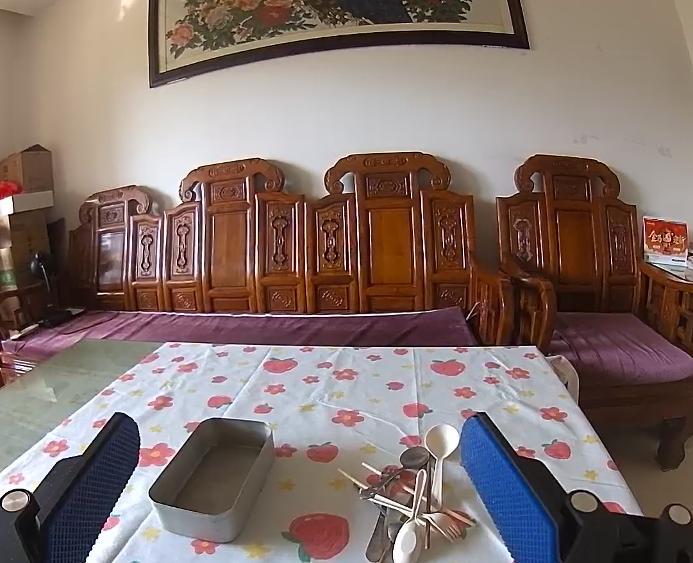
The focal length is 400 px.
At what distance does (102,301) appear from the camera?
1.80m

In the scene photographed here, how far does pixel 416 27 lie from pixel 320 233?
1018 mm

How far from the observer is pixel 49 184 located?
72.04 inches

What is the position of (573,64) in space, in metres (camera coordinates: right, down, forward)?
(1.054, -0.988, 1.377)

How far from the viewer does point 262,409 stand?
702mm

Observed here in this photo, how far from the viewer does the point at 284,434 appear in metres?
0.62

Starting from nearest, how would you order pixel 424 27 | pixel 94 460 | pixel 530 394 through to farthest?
1. pixel 94 460
2. pixel 530 394
3. pixel 424 27

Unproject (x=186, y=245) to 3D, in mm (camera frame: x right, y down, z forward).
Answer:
(-742, -177, 1734)

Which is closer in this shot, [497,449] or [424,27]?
[497,449]

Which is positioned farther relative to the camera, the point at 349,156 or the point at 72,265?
the point at 72,265

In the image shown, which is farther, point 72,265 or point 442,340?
point 72,265

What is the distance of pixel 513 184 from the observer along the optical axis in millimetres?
1549

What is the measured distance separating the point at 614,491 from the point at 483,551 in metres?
0.23

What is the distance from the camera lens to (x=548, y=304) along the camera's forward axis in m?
0.97

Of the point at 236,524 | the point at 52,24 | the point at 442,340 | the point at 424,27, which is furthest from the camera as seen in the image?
the point at 52,24

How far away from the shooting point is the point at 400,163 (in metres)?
1.56

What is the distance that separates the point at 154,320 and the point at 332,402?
47.04 inches

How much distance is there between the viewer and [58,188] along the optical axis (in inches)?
73.29

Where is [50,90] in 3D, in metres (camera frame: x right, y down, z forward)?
(-1.773, -1.249, 1.728)

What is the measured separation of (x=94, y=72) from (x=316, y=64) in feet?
4.27

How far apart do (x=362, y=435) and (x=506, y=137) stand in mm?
1410

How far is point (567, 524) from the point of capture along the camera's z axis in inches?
2.54

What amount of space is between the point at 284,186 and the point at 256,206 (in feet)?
0.49
